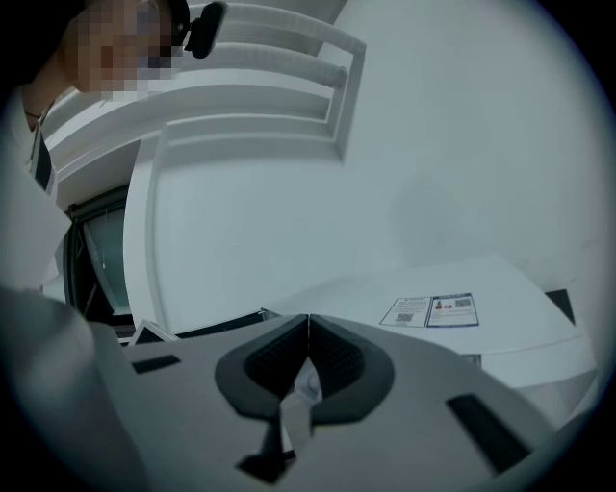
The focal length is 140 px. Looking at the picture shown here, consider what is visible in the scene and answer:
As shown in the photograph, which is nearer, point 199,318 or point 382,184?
point 199,318

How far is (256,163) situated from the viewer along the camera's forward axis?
53.4cm

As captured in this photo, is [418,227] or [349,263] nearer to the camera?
[418,227]

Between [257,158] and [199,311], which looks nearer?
[199,311]

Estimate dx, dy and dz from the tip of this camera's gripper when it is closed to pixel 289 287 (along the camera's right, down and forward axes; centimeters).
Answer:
(-6.2, 10.2, 37.5)

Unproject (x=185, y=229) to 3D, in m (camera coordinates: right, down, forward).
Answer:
(-0.407, -0.043, 0.393)

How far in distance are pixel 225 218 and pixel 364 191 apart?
568 mm

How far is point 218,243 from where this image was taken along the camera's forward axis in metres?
0.427

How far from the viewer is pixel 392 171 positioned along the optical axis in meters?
0.465

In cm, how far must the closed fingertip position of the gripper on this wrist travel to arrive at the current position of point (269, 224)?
43.3

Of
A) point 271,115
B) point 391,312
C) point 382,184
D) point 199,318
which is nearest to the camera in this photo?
point 391,312

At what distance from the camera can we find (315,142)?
670 mm

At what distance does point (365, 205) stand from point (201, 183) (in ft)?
2.190

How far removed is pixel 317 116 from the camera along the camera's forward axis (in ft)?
2.396

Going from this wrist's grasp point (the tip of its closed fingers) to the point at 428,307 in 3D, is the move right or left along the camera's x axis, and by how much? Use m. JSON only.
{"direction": "right", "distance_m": 0.125}

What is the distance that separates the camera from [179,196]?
40.0 centimetres

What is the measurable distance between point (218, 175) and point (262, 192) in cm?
18.6

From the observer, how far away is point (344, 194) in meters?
0.653

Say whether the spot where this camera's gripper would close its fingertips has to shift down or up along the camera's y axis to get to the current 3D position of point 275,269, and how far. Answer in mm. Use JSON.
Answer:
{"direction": "down", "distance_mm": 39}

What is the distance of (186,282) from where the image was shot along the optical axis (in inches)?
14.39

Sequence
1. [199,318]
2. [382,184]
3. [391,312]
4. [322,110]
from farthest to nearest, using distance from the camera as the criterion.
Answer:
[322,110]
[382,184]
[199,318]
[391,312]

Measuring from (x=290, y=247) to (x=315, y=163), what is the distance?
1.372 feet

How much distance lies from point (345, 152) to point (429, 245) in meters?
0.579

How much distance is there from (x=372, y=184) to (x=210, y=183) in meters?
0.635

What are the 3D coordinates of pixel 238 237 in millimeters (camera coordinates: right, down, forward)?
(-236, -15, 455)

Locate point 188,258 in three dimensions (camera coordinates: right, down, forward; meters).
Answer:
(-0.383, 0.050, 0.382)

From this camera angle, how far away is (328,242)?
571 millimetres
